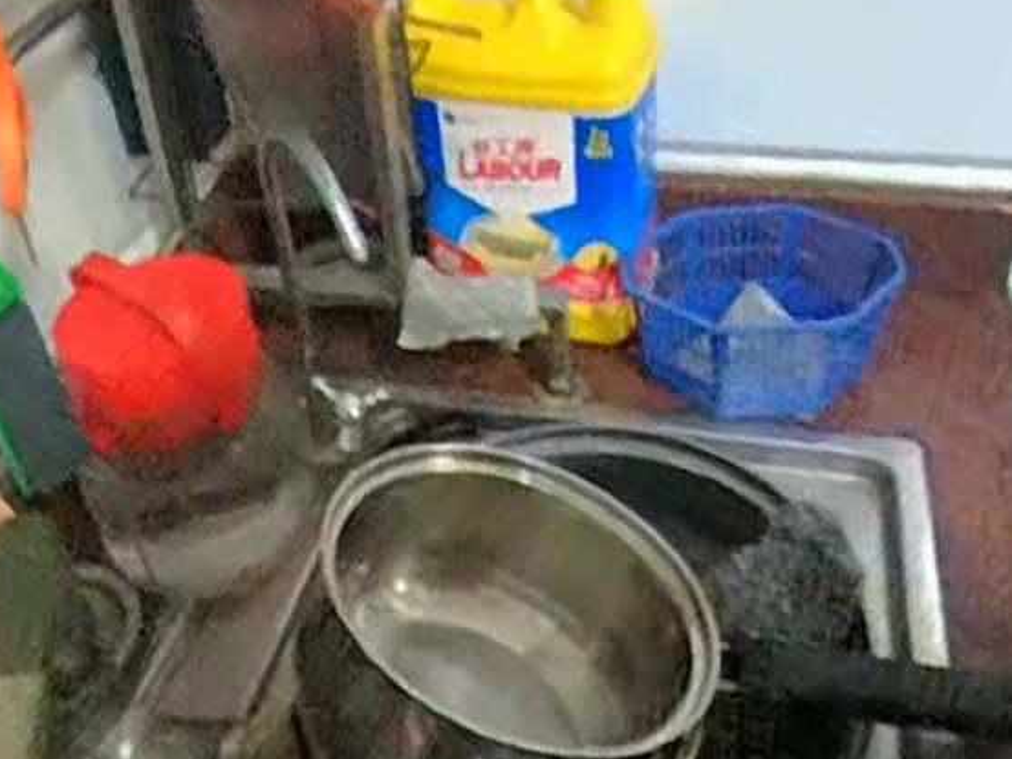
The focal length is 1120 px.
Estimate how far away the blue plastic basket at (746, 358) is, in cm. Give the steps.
Endpoints: (627, 280), (905, 280)
Physical size ≈ 17.5 cm
Size in pixels = 905 - 627 = 278 px
Distance = focal length · physical size / size in pixels = 1120 · 17.5 / 278 = 70.5 cm
